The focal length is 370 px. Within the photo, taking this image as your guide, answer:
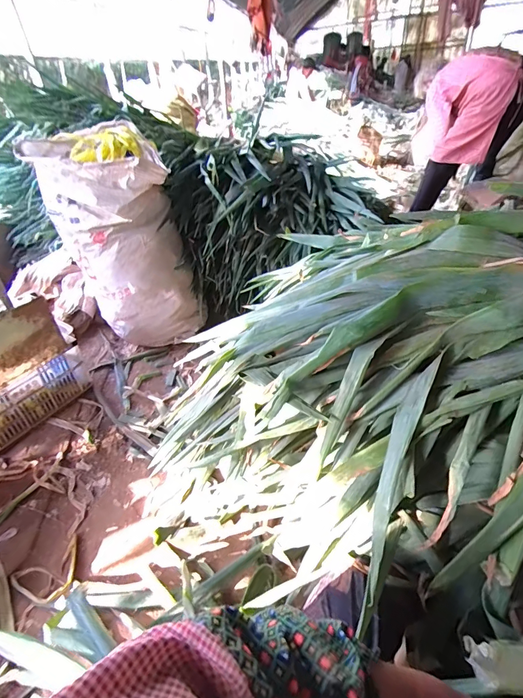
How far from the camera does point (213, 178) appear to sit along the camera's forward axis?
1.35 meters

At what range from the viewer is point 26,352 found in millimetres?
990

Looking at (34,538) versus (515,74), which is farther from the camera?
(515,74)

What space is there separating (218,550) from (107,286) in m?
0.96

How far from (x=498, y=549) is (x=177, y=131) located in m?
1.77

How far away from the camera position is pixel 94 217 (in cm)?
124.6

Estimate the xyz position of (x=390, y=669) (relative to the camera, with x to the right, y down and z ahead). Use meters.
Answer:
(0.116, 0.287, 0.331)

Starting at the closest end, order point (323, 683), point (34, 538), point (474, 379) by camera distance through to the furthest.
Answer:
point (323, 683), point (474, 379), point (34, 538)

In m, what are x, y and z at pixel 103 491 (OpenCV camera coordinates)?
(-0.430, 0.385, 1.001)

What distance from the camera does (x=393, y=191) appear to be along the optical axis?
7.965ft

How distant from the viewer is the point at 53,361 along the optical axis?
3.717ft

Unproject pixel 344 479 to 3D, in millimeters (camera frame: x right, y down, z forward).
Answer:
(104, 163, 463)

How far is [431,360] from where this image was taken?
455 millimetres

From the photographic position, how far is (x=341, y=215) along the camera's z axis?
1.46m

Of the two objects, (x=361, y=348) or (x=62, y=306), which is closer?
(x=361, y=348)

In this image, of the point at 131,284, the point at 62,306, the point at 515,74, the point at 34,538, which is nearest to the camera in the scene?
the point at 34,538

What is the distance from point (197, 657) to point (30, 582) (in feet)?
2.62

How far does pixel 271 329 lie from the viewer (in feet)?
1.61

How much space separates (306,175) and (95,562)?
4.737 feet

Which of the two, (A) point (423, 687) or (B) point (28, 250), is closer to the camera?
(A) point (423, 687)

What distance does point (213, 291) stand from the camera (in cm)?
162.7

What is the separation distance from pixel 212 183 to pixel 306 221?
0.38m

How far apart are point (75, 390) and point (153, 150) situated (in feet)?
2.89
